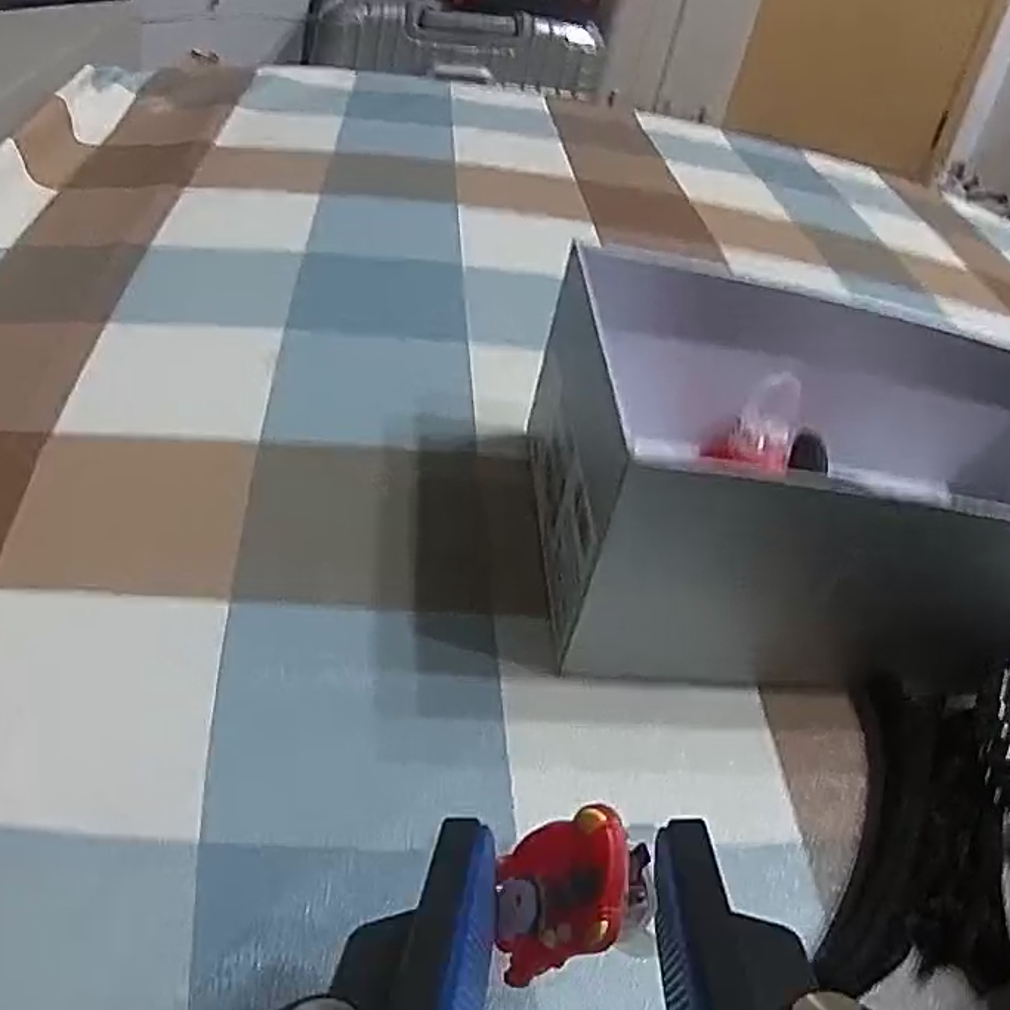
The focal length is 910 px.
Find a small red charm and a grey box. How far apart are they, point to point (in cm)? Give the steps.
Small red charm: at (567, 885), depth ≈ 11.7 cm
Grey box: at (994, 512), depth ≈ 18.7 cm
Gap across the image ≈ 11.2 cm
Depth gap = 18.7 - 11.7 = 7.0 cm
Straight-line distance = √(gap across the image² + depth gap²) = √(11.2² + 7.0²) = 13.2 cm
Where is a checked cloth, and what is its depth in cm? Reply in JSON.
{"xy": [90, 664], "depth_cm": 18.2}
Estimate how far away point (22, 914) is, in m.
0.142
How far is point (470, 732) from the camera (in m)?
0.195
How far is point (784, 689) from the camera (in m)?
0.225
